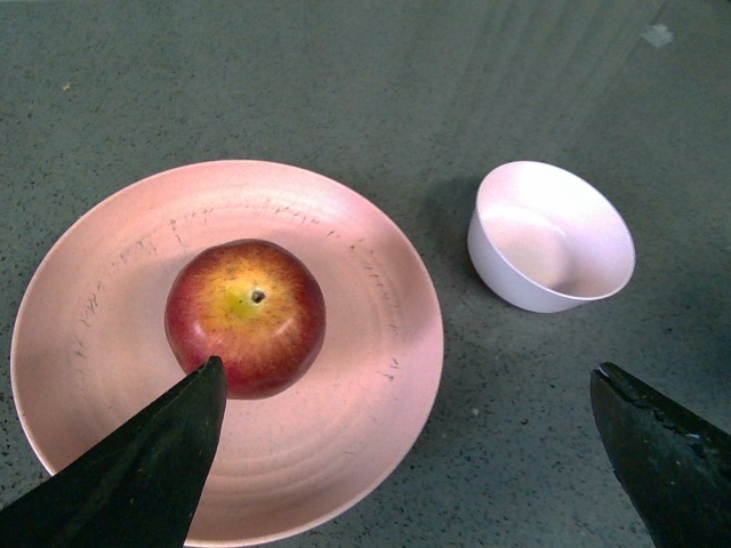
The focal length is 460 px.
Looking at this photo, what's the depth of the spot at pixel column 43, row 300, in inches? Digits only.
9.2
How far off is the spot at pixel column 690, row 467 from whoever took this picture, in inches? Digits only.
2.9
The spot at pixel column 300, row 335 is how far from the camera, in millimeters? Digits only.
205
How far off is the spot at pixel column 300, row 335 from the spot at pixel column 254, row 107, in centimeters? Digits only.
24.8
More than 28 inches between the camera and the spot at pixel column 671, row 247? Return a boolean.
False
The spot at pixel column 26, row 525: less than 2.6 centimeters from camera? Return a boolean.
False
